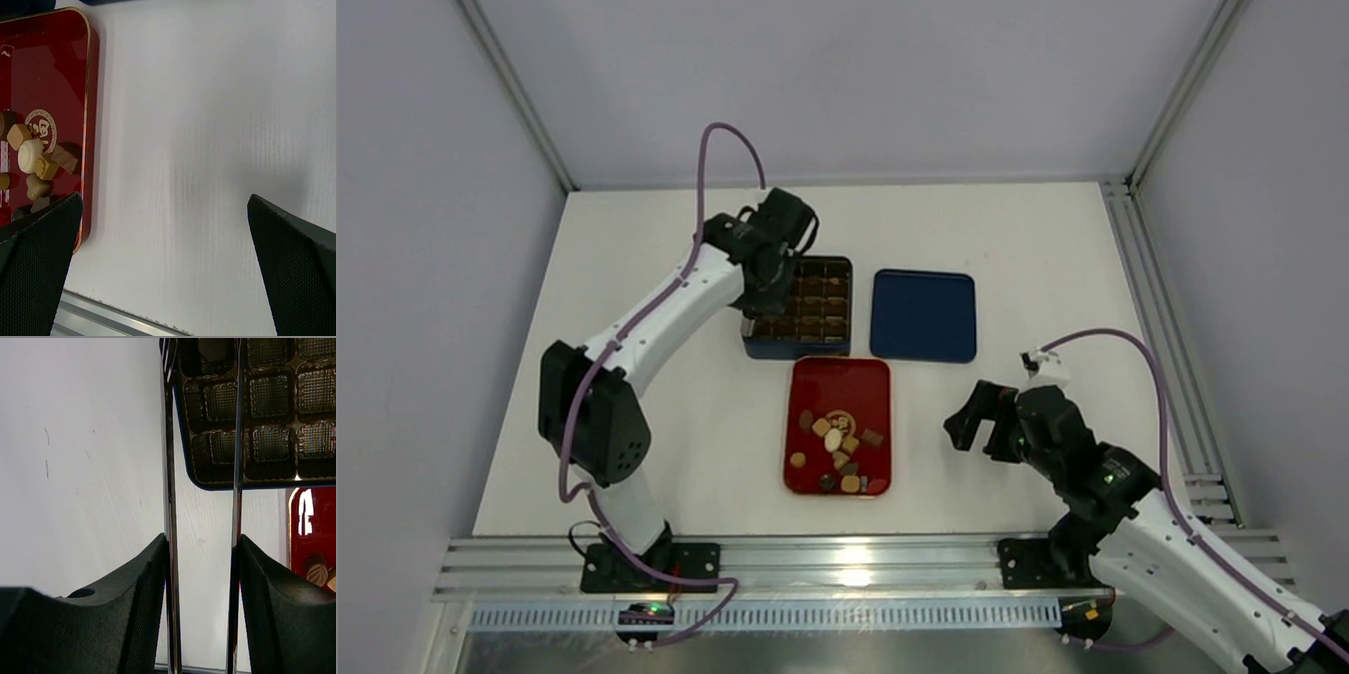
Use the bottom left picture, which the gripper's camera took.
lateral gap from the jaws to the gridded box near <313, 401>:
Right by 10 cm.
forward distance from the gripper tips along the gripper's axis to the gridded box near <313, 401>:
14 cm.
